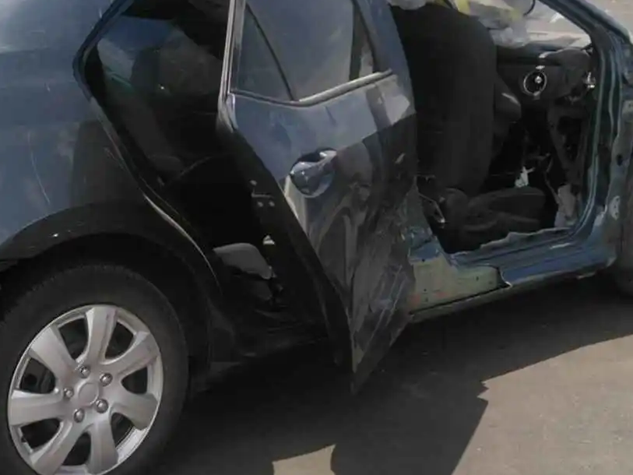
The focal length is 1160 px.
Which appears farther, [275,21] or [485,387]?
[485,387]

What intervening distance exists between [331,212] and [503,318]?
2.19 meters

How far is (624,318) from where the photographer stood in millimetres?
5498

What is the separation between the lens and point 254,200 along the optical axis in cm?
337

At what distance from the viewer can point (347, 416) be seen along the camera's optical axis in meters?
4.27

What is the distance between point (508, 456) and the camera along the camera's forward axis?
4.03m

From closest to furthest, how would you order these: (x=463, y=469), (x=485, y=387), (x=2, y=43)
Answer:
(x=2, y=43)
(x=463, y=469)
(x=485, y=387)

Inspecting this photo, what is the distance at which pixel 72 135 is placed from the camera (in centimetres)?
326

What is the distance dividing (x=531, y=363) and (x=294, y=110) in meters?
1.90

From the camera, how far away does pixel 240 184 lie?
4.04 meters

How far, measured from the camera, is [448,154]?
4910 millimetres

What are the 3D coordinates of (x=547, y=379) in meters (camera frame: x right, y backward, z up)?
(0.91, -4.74, -0.57)

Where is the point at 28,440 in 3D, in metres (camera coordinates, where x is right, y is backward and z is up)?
(-0.85, -3.34, -0.60)

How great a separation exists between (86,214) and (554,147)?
9.67 feet

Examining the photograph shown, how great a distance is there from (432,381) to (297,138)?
1538 millimetres

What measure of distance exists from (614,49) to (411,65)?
3.27 ft

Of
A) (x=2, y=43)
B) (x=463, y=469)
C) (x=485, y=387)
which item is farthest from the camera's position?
(x=485, y=387)

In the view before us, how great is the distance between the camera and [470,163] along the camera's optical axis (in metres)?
5.03

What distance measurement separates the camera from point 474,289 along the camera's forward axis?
4.59 m

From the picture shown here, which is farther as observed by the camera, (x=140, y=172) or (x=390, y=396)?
(x=390, y=396)

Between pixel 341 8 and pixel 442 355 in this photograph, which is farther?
pixel 442 355

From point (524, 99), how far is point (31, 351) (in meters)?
3.13

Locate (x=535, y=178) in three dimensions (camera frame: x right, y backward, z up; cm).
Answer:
(103, -572, 28)
